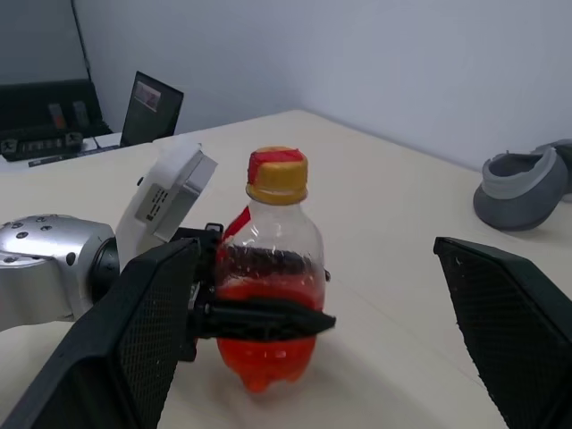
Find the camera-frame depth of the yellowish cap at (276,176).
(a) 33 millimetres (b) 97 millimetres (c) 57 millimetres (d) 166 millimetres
d
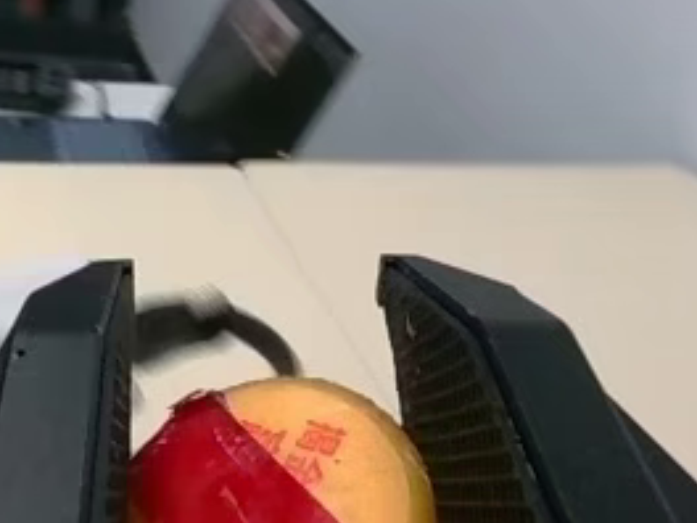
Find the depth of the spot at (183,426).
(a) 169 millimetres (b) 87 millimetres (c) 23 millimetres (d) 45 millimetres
b
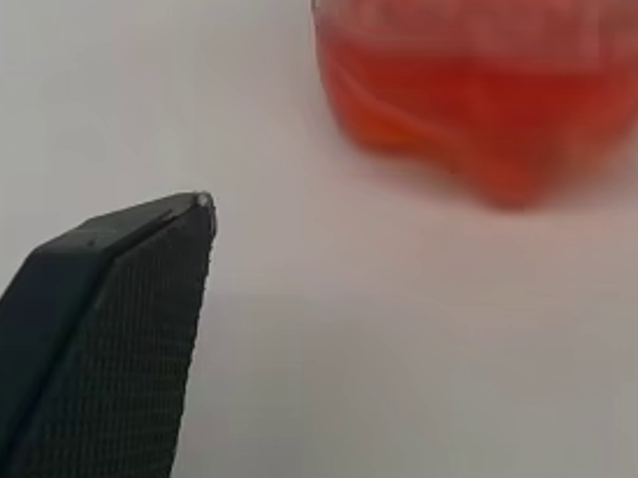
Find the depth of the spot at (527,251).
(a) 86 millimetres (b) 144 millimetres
b
